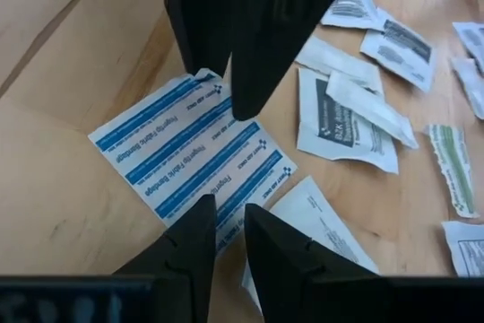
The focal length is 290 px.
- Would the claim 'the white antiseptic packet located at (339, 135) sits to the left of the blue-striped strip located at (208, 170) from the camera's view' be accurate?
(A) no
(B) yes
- A
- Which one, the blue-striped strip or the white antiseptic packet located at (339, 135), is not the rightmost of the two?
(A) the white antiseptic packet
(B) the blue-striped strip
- B
